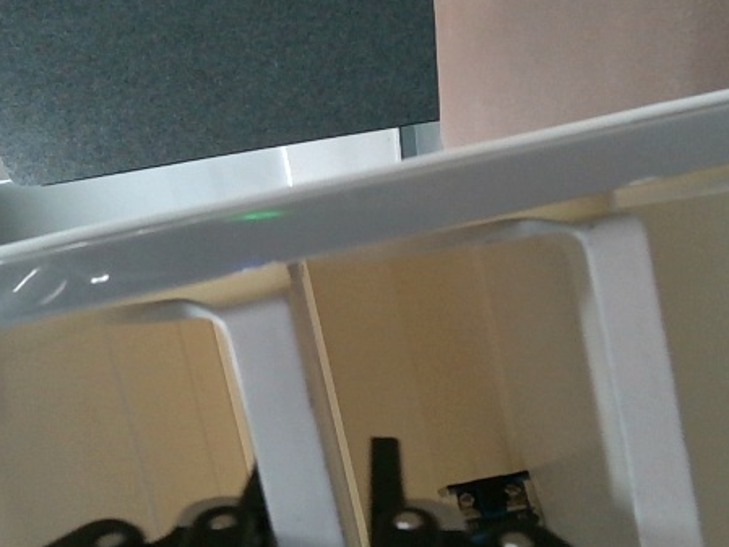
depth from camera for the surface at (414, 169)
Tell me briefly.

Somewhere near 0.103 metres.

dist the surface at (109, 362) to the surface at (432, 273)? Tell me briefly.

It comes to 0.110 metres.

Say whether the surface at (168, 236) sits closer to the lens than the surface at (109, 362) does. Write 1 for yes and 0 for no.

1

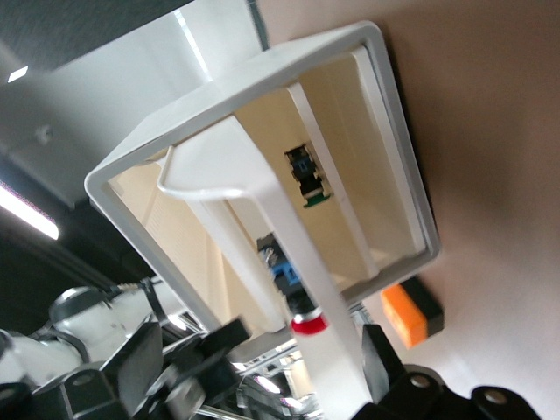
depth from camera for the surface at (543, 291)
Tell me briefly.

Somewhere near 0.266 metres.

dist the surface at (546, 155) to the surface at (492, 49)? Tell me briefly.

It comes to 0.072 metres.

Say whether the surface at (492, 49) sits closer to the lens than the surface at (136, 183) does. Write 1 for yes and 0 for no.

1

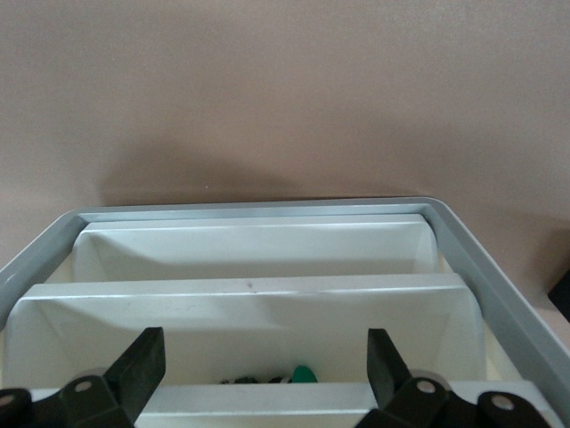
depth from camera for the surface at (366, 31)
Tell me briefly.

Somewhere near 0.204 metres.

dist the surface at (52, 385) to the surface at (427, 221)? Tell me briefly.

It comes to 0.265 metres.

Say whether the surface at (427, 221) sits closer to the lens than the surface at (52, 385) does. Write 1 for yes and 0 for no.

0

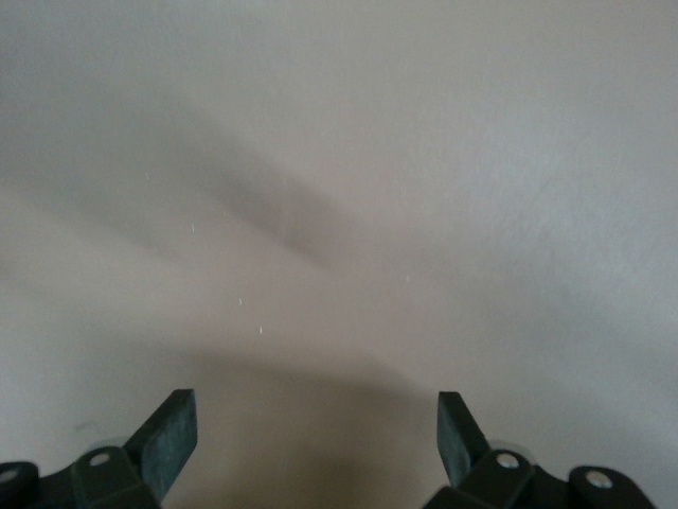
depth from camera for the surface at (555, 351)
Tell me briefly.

Somewhere near 0.292 metres.

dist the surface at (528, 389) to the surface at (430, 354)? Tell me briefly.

It comes to 0.080 metres.

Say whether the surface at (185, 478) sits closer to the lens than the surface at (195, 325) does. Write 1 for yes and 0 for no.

0

